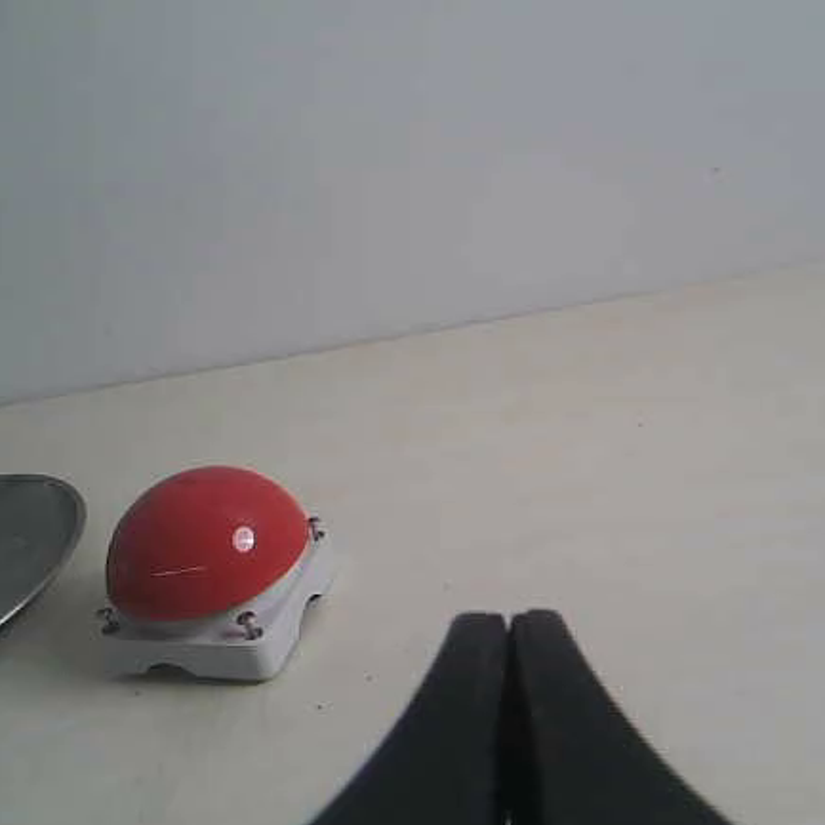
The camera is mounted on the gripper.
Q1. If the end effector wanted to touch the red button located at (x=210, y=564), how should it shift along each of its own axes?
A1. Left 12.2 centimeters / down 12.4 centimeters / forward 25.7 centimeters.

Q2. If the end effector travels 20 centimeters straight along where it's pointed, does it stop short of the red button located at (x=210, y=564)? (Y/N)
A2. Y.

